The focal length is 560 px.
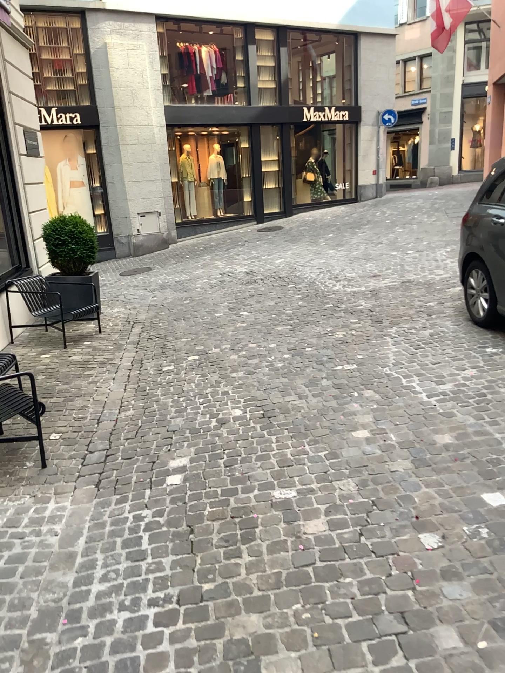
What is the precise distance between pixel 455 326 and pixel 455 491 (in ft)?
8.78

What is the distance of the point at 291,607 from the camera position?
6.59 ft

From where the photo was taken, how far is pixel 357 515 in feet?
8.22

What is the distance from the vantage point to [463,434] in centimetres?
310

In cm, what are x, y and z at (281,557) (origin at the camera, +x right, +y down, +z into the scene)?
(12, 93, 228)

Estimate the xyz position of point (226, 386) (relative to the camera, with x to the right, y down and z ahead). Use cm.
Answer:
(-20, 45, 437)

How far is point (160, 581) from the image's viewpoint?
2.24 metres

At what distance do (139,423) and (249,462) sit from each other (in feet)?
3.53

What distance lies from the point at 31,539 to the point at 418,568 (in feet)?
5.69

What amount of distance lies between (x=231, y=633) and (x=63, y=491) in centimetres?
147

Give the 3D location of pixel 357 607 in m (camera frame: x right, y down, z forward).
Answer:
(0.38, 0.98, 1.98)

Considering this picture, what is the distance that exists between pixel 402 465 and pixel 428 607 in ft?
3.20

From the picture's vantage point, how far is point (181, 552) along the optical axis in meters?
2.40

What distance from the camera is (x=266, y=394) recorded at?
13.4 ft

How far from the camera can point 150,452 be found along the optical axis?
3.40m

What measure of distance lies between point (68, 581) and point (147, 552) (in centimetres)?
33

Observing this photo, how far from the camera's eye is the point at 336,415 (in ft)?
11.7

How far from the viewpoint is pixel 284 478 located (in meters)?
2.89
